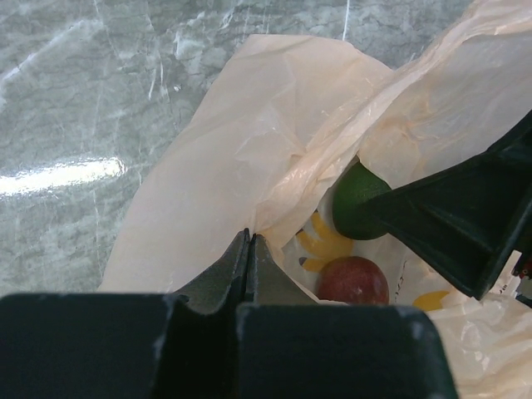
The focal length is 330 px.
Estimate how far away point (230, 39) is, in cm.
27.1
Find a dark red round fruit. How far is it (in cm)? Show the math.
Location: (352, 280)
Endpoints: (318, 280), (386, 280)
Size in the image = 386 − 318 = 68 px
True size ≈ 5.3 cm
Distance from the camera = focal length × true size / size in the image = 330 × 5.3 / 68 = 25.7 cm
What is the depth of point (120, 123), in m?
0.24
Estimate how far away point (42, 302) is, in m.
0.03
